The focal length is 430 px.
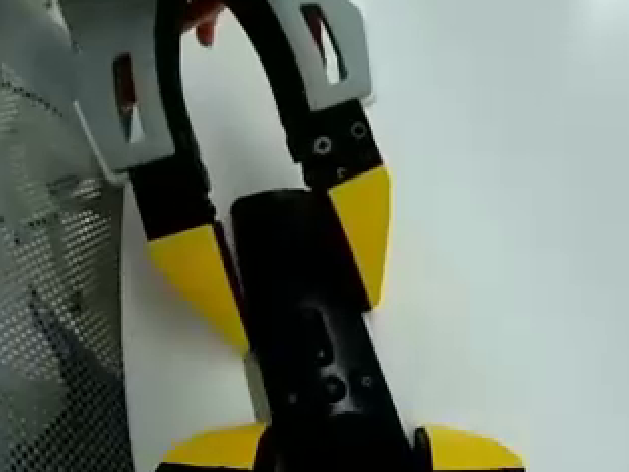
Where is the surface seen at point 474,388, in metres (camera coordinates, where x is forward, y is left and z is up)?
(0.134, -0.055, -0.054)

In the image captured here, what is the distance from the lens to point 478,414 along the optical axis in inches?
5.05

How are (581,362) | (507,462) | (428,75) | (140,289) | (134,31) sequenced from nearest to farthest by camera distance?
(507,462) → (134,31) → (581,362) → (140,289) → (428,75)

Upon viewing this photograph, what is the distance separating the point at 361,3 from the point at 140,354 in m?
0.308

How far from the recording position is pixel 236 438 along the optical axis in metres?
0.099

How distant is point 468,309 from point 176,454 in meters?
0.114

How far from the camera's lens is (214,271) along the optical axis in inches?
5.16

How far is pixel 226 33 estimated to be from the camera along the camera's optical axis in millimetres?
296

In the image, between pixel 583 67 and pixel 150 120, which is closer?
pixel 150 120

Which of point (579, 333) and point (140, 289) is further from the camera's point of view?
point (140, 289)

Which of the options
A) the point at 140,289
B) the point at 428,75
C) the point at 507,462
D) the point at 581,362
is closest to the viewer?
the point at 507,462

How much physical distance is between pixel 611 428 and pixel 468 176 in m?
0.129

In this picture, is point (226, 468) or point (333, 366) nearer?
point (226, 468)

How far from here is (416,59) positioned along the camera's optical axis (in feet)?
0.833

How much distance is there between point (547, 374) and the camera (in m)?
0.132

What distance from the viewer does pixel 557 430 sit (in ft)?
0.392

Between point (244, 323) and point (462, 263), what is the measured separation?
88mm

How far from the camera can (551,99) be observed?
223 millimetres

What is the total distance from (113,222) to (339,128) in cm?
13.1

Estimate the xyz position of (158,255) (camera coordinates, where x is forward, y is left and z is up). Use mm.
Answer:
(127, 49, -6)

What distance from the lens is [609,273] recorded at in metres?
0.152

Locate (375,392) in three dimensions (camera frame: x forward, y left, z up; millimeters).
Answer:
(124, -18, -48)

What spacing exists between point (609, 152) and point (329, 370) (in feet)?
0.638
